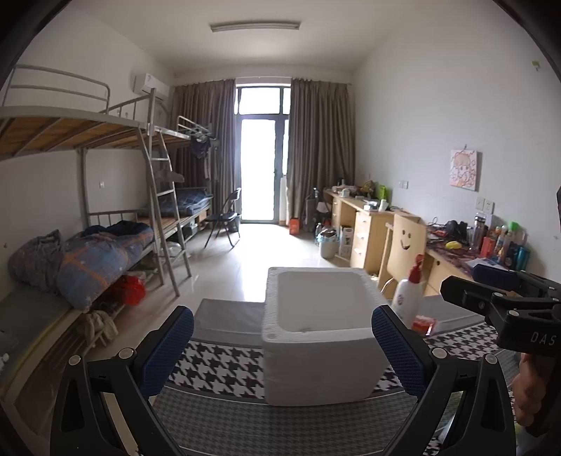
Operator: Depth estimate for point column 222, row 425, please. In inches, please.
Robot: around 8.8 in
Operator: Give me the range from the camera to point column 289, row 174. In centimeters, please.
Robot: around 358.6 cm
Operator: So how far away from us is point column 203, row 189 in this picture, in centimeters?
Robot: around 350.9 cm
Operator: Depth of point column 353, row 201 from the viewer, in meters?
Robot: around 2.346 m
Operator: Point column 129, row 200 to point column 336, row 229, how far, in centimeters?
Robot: around 295.6 cm
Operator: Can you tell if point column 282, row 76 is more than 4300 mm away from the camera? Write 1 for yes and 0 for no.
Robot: 0
